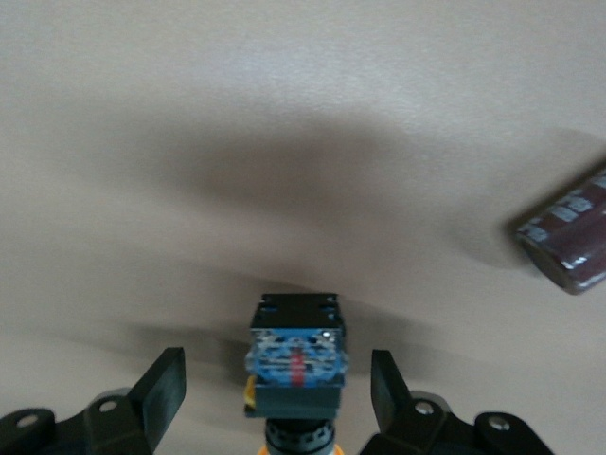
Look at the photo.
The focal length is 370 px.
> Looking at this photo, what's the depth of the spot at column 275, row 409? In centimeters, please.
~13.5 centimeters
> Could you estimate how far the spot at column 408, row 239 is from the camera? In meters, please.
~0.145 meters
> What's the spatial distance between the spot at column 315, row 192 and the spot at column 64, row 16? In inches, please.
~4.3 inches
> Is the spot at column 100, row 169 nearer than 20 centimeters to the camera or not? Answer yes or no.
Yes
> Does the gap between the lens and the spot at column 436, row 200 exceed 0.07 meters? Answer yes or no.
Yes
